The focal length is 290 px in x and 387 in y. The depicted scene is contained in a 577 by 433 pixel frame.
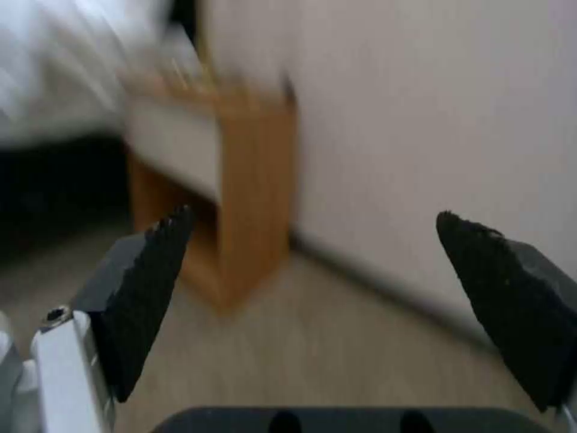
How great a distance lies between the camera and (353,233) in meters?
0.955

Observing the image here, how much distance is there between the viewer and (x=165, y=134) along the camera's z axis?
72.2 cm

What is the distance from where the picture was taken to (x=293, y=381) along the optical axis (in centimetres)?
68.6

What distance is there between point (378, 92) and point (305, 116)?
0.783 ft

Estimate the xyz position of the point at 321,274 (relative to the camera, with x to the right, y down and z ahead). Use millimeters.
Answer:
(115, 149, 1017)

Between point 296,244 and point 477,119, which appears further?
point 296,244

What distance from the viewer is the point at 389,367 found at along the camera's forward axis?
0.745 m

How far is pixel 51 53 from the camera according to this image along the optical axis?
62.3 centimetres

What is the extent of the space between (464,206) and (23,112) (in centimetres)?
105.0

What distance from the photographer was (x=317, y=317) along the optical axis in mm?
853

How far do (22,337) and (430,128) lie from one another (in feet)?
3.438

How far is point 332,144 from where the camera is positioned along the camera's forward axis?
91.9 centimetres

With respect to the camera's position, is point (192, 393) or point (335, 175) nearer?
point (192, 393)

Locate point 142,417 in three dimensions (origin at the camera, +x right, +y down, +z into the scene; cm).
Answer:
(-29.4, 30.1, 58.4)

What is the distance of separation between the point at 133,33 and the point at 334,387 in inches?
36.77

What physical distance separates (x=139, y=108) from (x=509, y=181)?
92.3 cm

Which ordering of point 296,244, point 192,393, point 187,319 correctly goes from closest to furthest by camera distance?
point 192,393 → point 187,319 → point 296,244

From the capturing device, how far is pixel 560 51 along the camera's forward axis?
1.955 feet

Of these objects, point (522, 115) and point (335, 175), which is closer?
point (522, 115)

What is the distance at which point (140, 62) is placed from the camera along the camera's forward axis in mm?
912

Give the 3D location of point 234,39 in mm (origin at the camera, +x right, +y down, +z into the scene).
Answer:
(-191, -471, 1031)

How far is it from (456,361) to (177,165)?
82.8 cm

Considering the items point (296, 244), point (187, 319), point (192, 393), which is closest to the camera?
point (192, 393)
